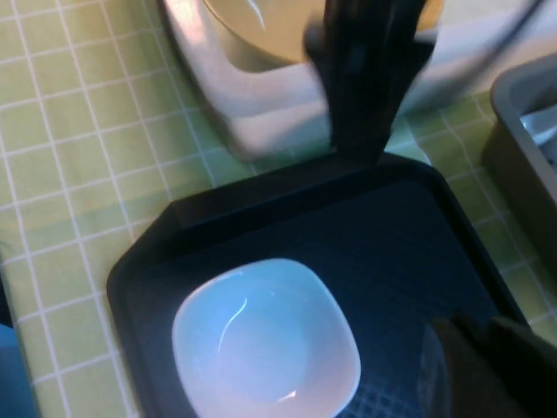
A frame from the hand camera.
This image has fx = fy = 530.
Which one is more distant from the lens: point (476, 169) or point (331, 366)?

point (476, 169)

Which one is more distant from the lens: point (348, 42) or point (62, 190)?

point (62, 190)

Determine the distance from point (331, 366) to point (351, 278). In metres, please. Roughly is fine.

approximately 0.08 metres

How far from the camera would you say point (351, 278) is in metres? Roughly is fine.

approximately 0.44 metres

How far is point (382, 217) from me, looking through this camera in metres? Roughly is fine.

approximately 0.46 metres

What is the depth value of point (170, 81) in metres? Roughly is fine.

approximately 0.49 metres

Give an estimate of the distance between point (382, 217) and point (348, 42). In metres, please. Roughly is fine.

approximately 0.24 metres

